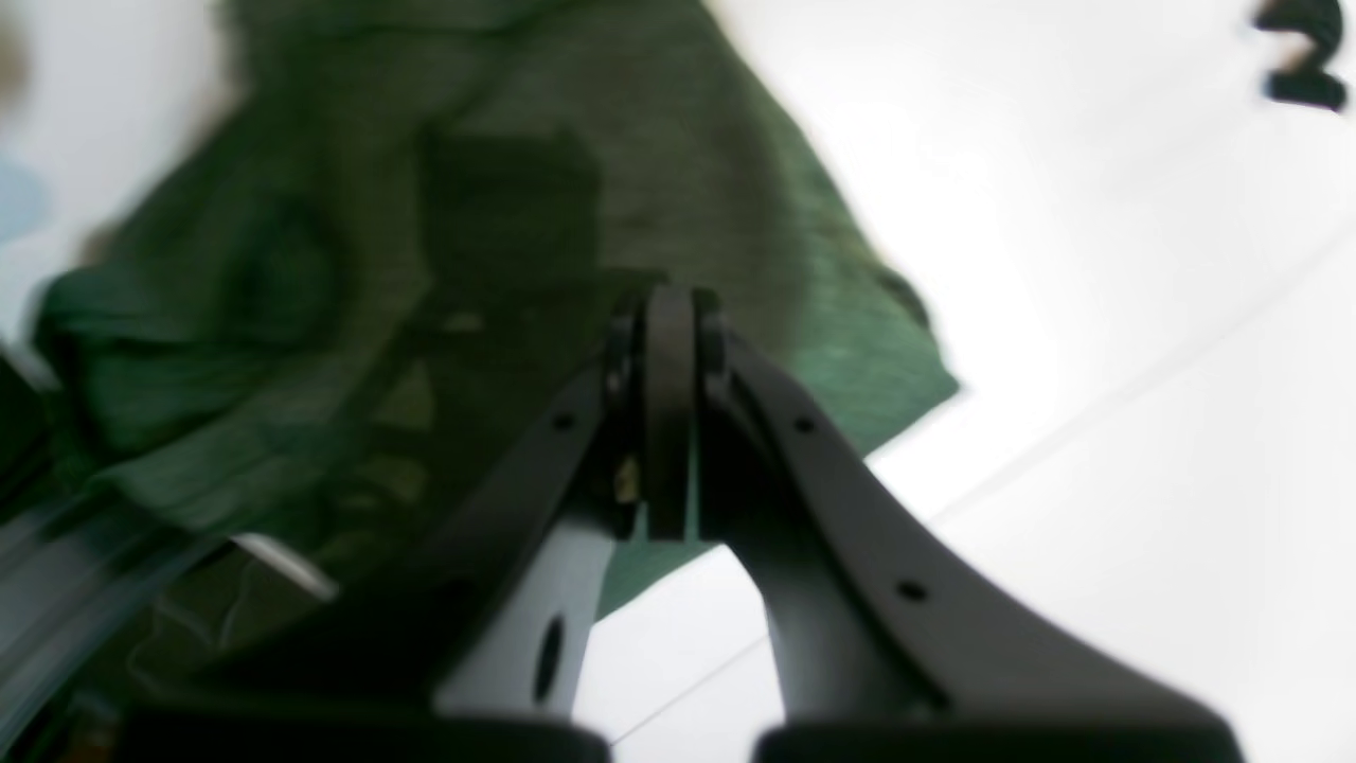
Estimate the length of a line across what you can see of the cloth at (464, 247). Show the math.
True size ~ 24.4 cm
Edges: (41, 352), (817, 161)
Apparent size = sqrt((817 - 41)**2 + (352 - 161)**2) = 799 px
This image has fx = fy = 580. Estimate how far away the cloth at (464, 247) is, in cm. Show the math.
Distance from the camera = focal length * true size / apparent size = 580 * 24.4 / 799 = 17.7 cm
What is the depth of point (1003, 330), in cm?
19.8
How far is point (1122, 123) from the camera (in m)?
0.175
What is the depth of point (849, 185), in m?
0.180
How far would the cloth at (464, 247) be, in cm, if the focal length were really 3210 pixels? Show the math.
Distance from the camera = focal length * true size / apparent size = 3210 * 24.4 / 799 = 98.0 cm
